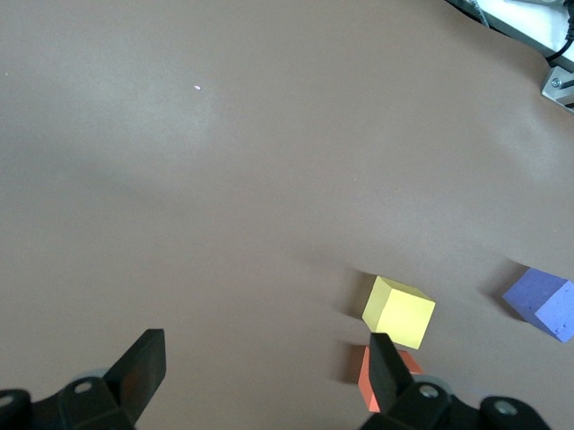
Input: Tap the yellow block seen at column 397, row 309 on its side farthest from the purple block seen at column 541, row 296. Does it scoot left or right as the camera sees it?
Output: right
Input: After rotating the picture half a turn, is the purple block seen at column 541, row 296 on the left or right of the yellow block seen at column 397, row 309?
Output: left
